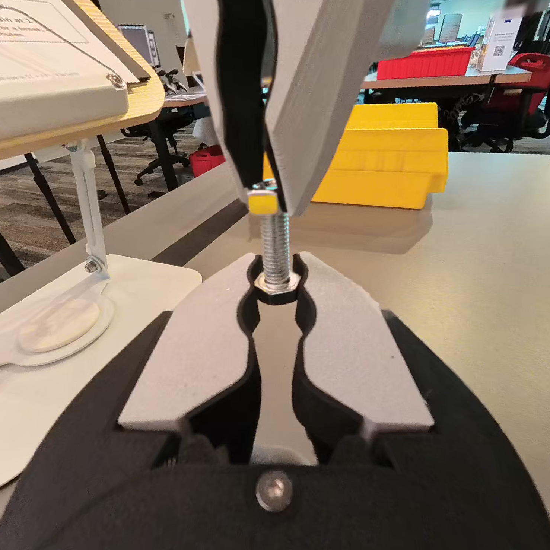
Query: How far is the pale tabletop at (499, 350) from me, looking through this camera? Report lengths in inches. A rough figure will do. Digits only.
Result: 9
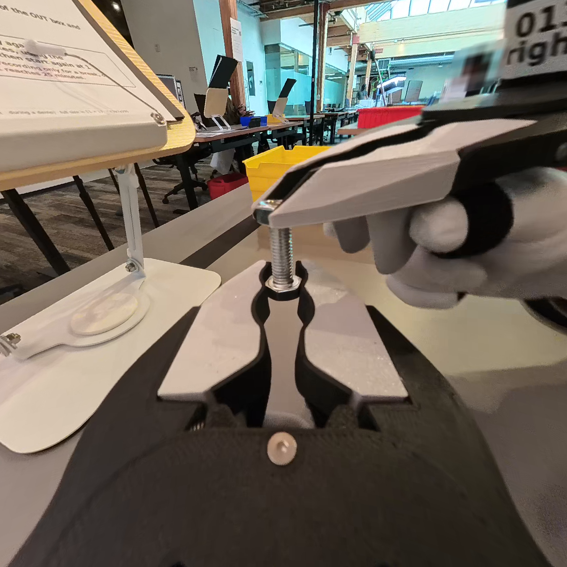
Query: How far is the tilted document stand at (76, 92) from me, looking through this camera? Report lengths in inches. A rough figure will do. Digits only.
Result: 7
